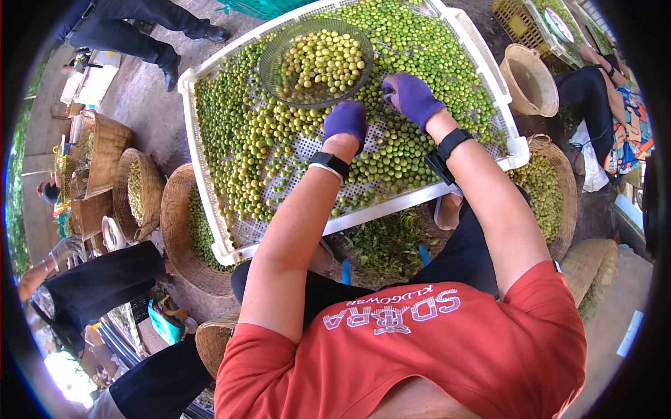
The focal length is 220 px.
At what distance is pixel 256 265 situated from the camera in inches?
10.42

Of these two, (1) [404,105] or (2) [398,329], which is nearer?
(2) [398,329]

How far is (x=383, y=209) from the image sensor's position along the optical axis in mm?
421

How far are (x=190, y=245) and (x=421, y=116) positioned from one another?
106.0 centimetres

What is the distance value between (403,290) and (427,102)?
0.299m

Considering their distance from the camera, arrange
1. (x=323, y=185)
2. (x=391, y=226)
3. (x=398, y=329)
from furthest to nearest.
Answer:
(x=391, y=226) → (x=323, y=185) → (x=398, y=329)

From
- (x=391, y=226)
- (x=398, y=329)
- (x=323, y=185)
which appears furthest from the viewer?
(x=391, y=226)

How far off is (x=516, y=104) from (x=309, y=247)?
86.9 cm

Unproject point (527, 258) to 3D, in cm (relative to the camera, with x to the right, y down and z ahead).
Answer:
(22.9, 6.3, 16.8)

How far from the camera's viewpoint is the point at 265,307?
0.221 metres

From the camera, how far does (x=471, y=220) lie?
1.047 ft

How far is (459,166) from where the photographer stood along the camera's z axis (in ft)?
0.933

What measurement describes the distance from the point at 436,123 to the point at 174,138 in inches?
49.17

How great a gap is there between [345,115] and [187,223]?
94.1 cm

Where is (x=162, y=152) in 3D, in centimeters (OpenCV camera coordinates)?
(-97.8, -30.3, 91.0)

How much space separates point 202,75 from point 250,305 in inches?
26.03

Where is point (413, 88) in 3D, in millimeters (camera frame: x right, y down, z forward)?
(135, -198, 306)

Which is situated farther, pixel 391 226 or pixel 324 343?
pixel 391 226

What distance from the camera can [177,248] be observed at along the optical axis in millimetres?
787

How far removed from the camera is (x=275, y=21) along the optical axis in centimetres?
39.9

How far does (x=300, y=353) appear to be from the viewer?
7.63 inches

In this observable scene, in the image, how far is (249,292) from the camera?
241 millimetres

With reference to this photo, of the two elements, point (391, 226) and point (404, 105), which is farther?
point (391, 226)
